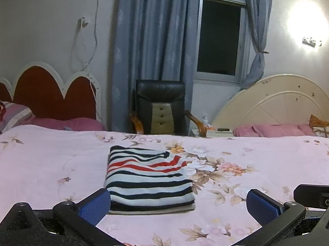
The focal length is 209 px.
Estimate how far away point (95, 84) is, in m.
1.896
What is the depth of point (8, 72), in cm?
165.9
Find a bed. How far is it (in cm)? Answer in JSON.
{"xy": [40, 165], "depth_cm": 56.0}
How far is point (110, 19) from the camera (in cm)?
172.4
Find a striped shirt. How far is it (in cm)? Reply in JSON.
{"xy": [148, 176], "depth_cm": 52.4}
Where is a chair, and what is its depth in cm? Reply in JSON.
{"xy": [161, 107], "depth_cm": 184.5}
